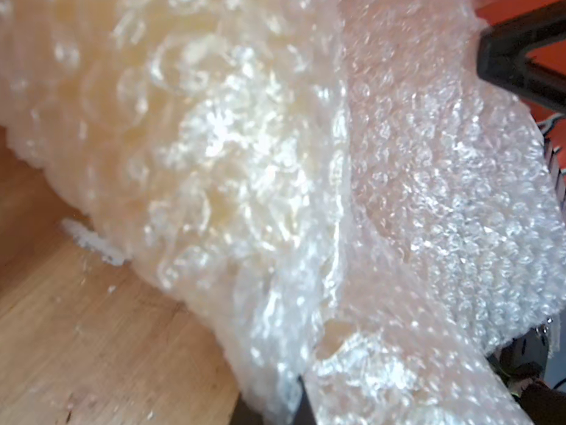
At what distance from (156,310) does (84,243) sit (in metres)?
0.037

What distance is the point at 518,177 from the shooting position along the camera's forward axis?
17.2 centimetres

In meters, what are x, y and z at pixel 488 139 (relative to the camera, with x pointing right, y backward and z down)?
(0.084, -0.168, -0.029)

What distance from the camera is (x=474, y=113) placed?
165mm

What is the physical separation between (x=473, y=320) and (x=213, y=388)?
116 mm

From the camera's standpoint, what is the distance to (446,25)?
0.156 m

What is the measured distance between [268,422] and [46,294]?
9.4cm

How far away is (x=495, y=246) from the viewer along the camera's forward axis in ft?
0.595

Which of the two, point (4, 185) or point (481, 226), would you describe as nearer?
point (4, 185)

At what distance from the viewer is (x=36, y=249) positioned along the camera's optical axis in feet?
0.441

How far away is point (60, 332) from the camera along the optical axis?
140 millimetres

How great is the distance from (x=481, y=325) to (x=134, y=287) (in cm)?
14.9

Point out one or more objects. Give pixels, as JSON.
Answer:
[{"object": "yellow glass", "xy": [163, 61]}]

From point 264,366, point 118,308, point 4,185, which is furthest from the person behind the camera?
point 118,308

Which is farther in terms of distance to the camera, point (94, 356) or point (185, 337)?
point (185, 337)

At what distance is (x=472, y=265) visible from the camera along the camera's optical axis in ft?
0.600

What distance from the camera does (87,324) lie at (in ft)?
0.476

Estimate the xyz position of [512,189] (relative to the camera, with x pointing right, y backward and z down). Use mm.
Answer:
(95, -174, -10)
